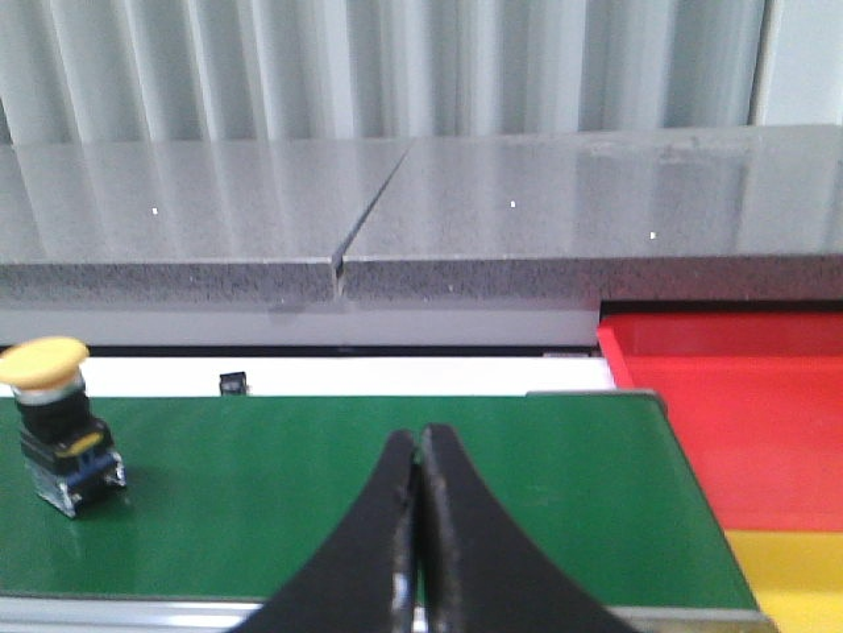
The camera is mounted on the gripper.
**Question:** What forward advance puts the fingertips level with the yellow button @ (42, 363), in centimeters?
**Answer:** 15.1 cm

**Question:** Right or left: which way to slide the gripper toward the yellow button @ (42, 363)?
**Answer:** left

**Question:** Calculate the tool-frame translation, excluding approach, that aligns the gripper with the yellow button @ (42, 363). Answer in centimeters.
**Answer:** left: 16.3 cm, then down: 5.1 cm

